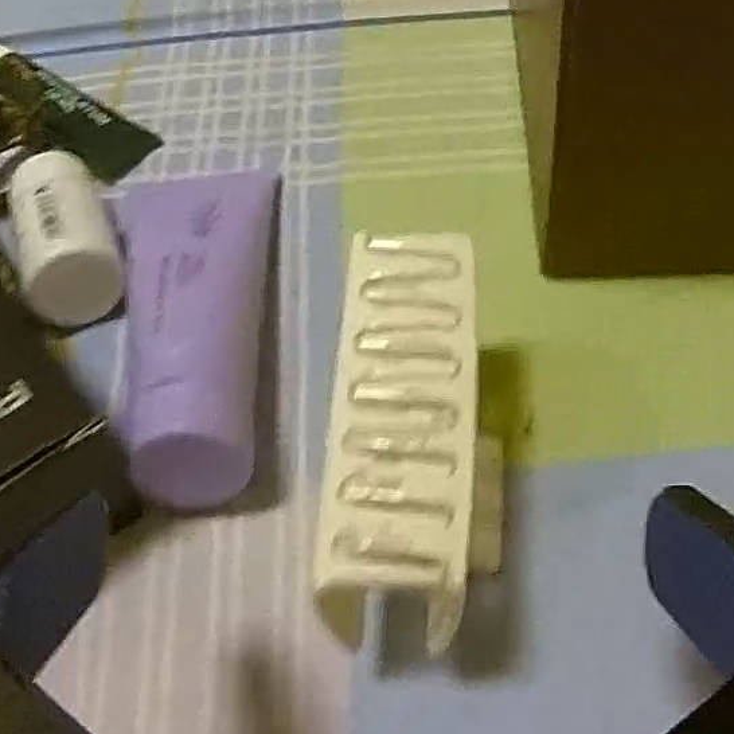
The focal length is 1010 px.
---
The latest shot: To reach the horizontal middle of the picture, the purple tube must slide right.
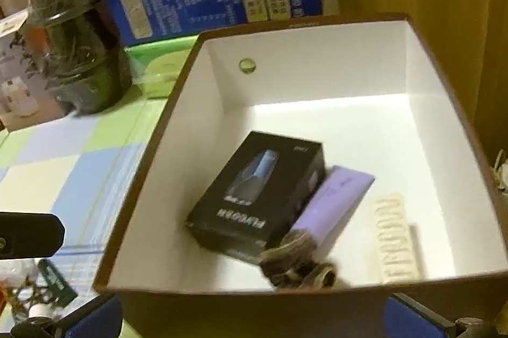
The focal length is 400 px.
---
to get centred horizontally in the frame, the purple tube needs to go left.
